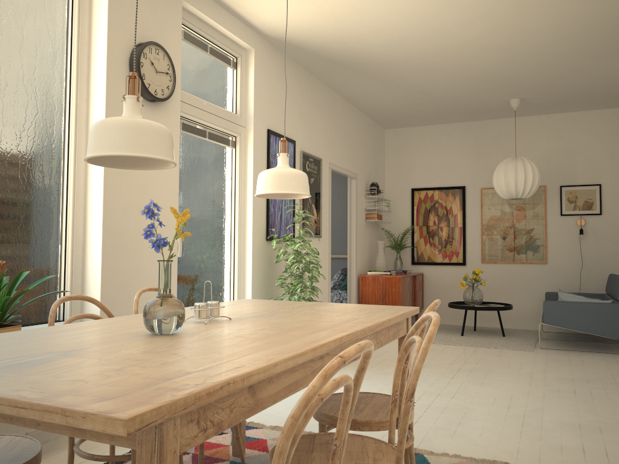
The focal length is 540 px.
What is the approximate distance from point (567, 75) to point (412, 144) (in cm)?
263

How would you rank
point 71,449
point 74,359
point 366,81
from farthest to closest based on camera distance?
1. point 366,81
2. point 71,449
3. point 74,359

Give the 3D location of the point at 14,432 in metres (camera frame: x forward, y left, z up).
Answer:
(2.41, 1.33, -0.92)

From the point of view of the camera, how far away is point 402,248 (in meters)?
7.75

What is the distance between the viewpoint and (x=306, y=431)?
2.98 m

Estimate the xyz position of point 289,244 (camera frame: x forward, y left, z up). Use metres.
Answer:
(4.52, 0.17, -0.14)

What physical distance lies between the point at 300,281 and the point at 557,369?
2.37 metres

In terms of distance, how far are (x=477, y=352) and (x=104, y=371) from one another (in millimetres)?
4982

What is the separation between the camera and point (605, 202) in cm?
692

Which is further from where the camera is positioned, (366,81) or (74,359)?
(366,81)

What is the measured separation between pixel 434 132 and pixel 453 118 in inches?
16.6

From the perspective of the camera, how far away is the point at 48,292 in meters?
2.90

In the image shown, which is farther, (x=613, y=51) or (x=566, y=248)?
(x=566, y=248)

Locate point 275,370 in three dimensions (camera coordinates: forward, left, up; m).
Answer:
(1.15, 0.07, -0.31)

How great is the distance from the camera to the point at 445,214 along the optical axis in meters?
7.74

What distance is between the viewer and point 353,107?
6910 mm

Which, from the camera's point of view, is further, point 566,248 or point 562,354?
point 566,248

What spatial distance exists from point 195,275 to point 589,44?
13.2ft

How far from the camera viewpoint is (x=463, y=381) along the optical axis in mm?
4199

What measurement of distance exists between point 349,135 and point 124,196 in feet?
13.2

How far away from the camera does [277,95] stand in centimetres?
499

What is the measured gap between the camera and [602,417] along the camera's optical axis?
3282 millimetres

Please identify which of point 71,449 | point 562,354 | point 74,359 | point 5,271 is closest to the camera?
point 74,359
